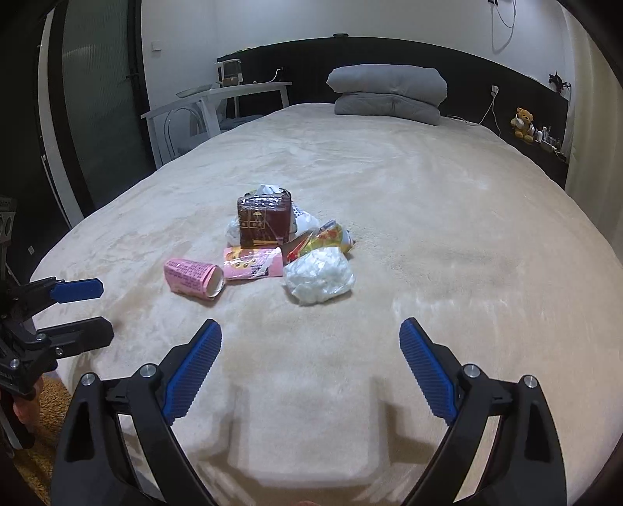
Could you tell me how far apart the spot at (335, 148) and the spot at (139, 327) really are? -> Approximately 55.9 cm.
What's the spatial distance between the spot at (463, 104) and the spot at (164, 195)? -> It comes to 186.3 cm.
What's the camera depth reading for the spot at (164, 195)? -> It's 43.0 cm away.
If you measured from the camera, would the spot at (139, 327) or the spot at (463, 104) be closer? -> The spot at (139, 327) is closest.
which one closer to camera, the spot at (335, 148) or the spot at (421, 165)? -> The spot at (421, 165), by the look of it.
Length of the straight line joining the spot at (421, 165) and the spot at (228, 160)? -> I'd say 46.3 cm.
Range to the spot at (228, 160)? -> Somewhere near 55.3 cm.
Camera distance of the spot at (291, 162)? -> Looks like 48.6 cm.
